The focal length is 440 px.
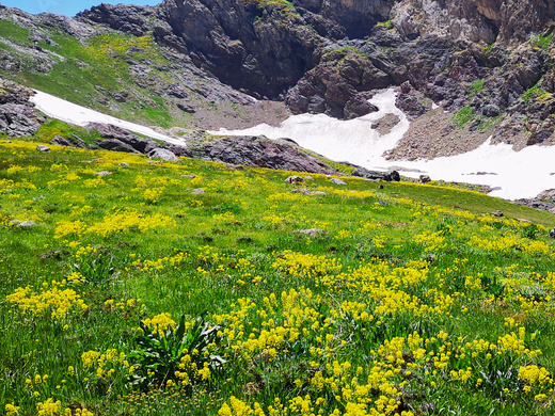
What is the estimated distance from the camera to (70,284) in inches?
472

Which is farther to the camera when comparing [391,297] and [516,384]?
[391,297]

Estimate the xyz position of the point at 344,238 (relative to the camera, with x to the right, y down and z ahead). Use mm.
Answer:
(2873, 1253, 17958)

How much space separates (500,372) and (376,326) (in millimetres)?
2514

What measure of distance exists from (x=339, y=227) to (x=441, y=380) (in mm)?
13661

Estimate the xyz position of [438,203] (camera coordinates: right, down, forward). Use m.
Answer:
(19.43, -0.45, 49.99)

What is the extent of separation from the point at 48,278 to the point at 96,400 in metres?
6.20

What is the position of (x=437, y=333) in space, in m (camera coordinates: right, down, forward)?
(3.22, 2.52, 8.46)

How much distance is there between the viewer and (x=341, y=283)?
38.2 feet

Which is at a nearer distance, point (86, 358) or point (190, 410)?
point (190, 410)

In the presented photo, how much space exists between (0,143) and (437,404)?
188 feet

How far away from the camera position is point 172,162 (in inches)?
2057

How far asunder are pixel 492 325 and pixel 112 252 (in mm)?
11390

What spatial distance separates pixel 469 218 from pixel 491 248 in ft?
39.7

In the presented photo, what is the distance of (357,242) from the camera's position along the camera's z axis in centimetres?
1735

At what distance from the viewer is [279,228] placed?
788 inches

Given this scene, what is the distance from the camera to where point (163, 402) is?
6.83 metres

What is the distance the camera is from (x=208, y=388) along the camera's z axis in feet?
24.0

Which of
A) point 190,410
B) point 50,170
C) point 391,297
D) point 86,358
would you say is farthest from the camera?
point 50,170

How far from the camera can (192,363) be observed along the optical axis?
25.0 ft

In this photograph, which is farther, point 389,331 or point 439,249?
point 439,249

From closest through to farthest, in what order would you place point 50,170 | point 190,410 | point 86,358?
1. point 190,410
2. point 86,358
3. point 50,170

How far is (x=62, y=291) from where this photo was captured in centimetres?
1097
